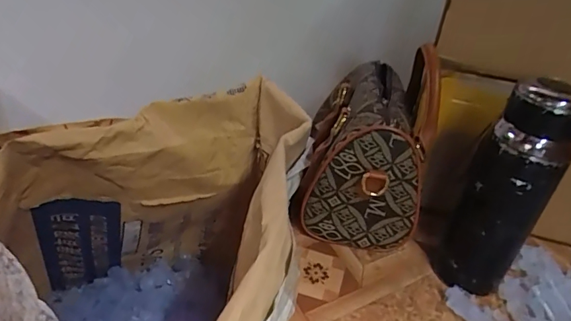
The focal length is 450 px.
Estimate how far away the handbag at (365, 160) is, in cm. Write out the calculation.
Endpoints: (424, 44), (381, 251)
Physical size ≈ 26.8 cm
Size in the image = sqrt((424 - 381)^2 + (251 - 44)^2) = 211 px
Depth = focal length * physical size / size in the image = 450 * 26.8 / 211 = 57.2 cm
